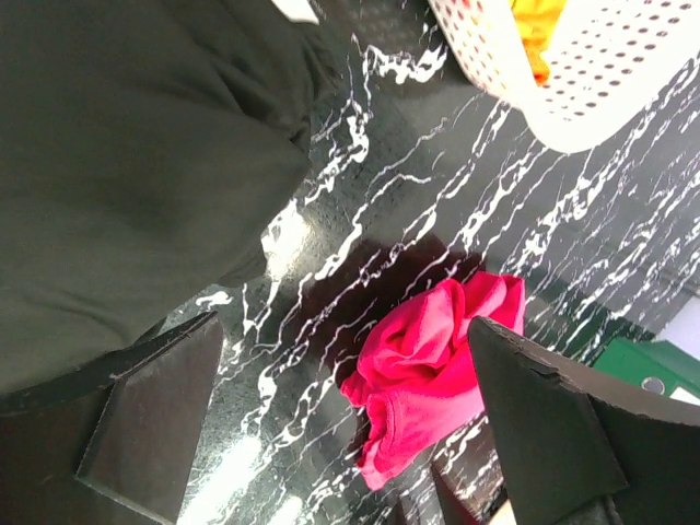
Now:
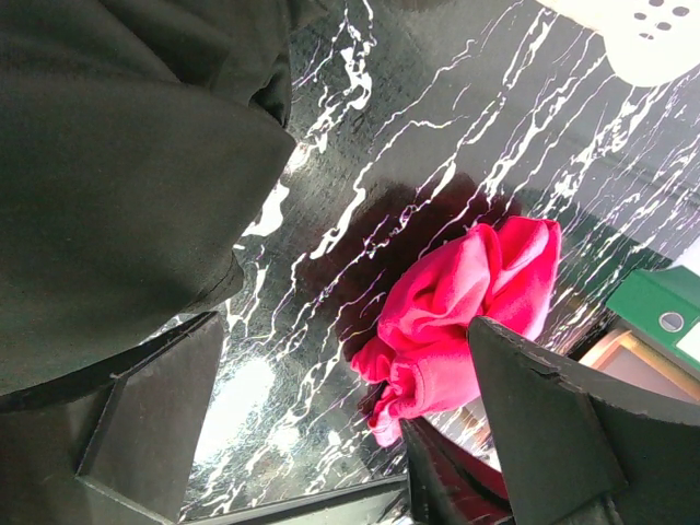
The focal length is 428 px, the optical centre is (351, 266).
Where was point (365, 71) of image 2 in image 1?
[364, 134]
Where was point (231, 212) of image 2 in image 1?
[267, 203]
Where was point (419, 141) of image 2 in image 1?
[405, 191]
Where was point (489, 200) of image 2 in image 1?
[467, 248]
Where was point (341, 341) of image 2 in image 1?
[337, 363]
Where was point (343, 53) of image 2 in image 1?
[349, 119]
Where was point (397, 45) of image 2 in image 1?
[388, 118]
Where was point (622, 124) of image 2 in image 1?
[580, 195]
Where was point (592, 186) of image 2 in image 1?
[560, 247]
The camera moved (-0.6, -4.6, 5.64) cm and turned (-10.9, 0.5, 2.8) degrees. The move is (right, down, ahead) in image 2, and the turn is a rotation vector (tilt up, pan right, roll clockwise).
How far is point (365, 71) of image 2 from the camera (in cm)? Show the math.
In image 1: (364, 134)
Lens distortion: small
Without the rotation = (364, 134) rotated by (10.9, -0.5, -2.8) degrees = (352, 38)
Disparity in y = 38 - 71 = -33 px
Pixels from centre = 38 - 266 = -228 px
Depth = (focal length * move down - pixels from centre * move ahead) / disparity = (428 * (-4.6) - (-228) * 5.64) / (-33) = (-1968.8 - (-1285.92)) / (-33) = -682.88 / (-33) = 20.7 cm
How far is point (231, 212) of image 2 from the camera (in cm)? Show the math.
In image 1: (267, 203)
Lens distortion: small
Without the rotation = (267, 203) rotated by (10.9, -0.5, -2.8) degrees = (254, 121)
Disparity in y = 121 - 212 = -91 px
Pixels from centre = 121 - 266 = -145 px
Depth = (focal length * move down - pixels from centre * move ahead) / disparity = (428 * (-4.6) - (-145) * 5.64) / (-91) = (-1968.8 - (-817.8)) / (-91) = -1151 / (-91) = 12.6 cm
